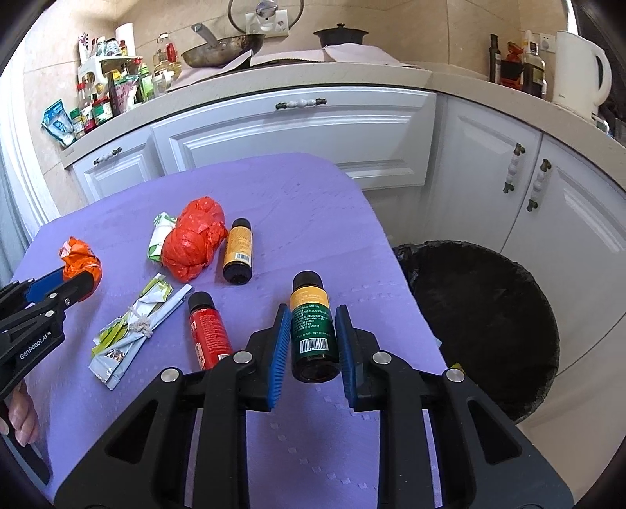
Prompt: Relative to where the red bottle seen at (x=207, y=331) is, is the purple cloth seen at (x=297, y=204) closer to the lens or farther from it?
Response: farther

Prompt: The purple cloth seen at (x=297, y=204) needs to end up where the red bag seen at (x=194, y=239) is; how far left/right, up/down and forward/back should it go by the camera's axes? (Unit: inches) Use signs: + is right and down and forward.
Response: [-3.1, +1.7, -3.2]

Prompt: does moving the black-lined trash bin seen at (x=481, y=325) to the red bag seen at (x=194, y=239) mean bringing it closer to the camera or farther from the camera?
Response: closer

Prompt: The yellow-labelled bottle seen at (x=238, y=251) stays put; if you carried the black-lined trash bin seen at (x=481, y=325) there, would you move it right or left across the image?
Response: left

Prompt: How does the black-lined trash bin seen at (x=481, y=325) compare with the yellow-labelled bottle seen at (x=238, y=251) in distance from the camera? Answer closer or farther.
Response: farther

